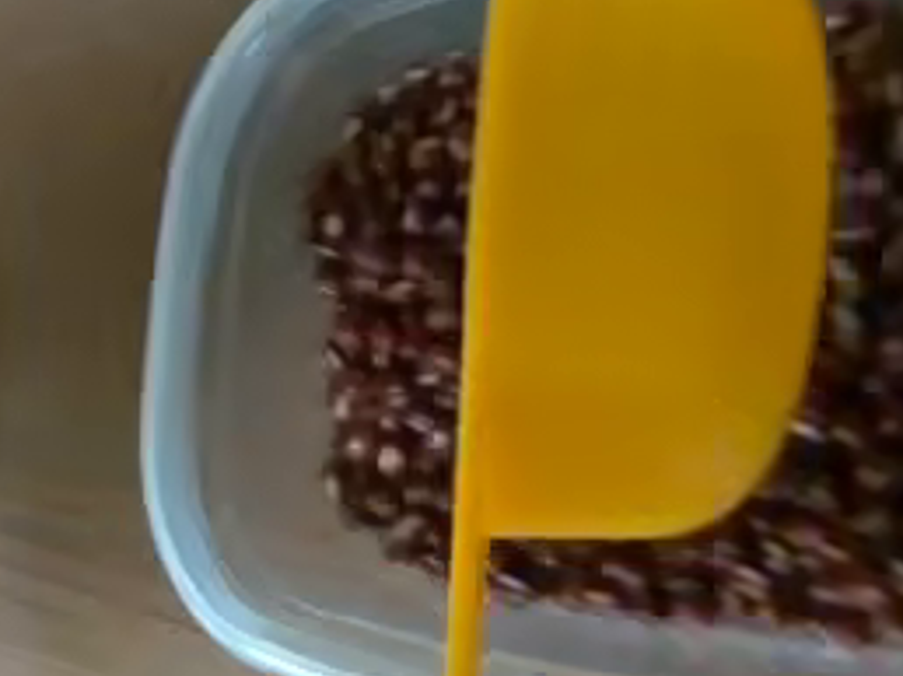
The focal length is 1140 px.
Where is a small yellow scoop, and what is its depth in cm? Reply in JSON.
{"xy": [649, 215], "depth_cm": 9.6}
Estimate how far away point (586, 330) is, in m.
0.095
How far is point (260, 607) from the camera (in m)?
0.177
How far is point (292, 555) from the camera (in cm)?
19.1
